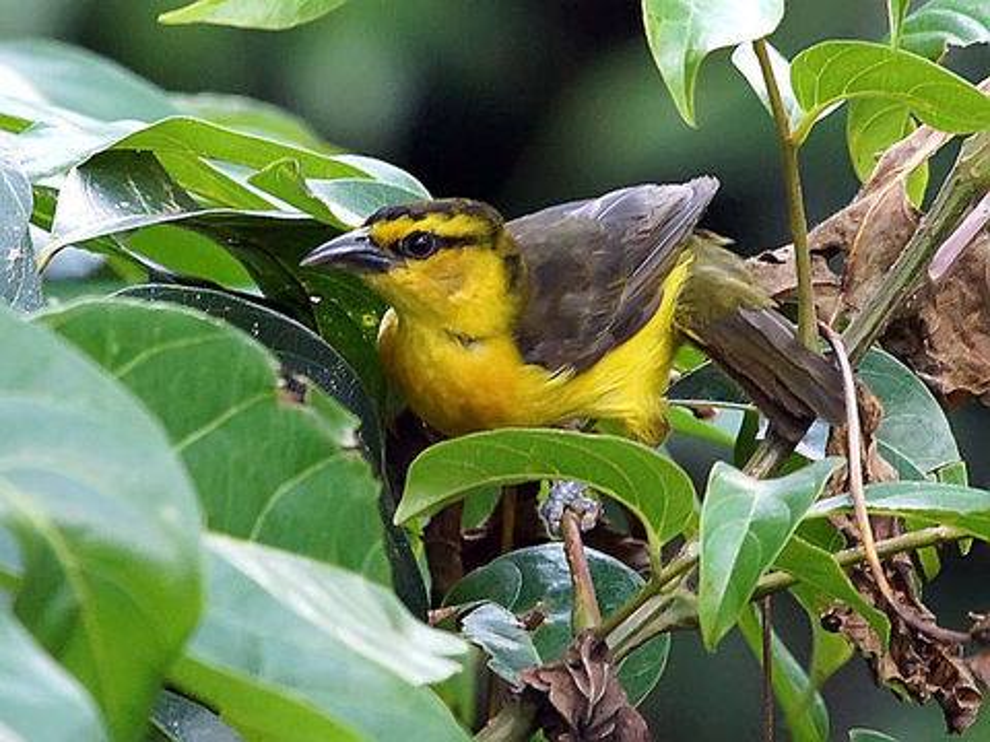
the spot at (120, 431) distance to camera: 0.323m
point-to-point distance the spot at (337, 446)–the yellow bird at (572, 314): 0.300m
nearer to lens (the spot at (337, 446) / the yellow bird at (572, 314)): the spot at (337, 446)
the spot at (120, 431) to the spot at (786, 380) straight line: 0.210m
distant one of the spot at (93, 633), the spot at (786, 380): the spot at (786, 380)
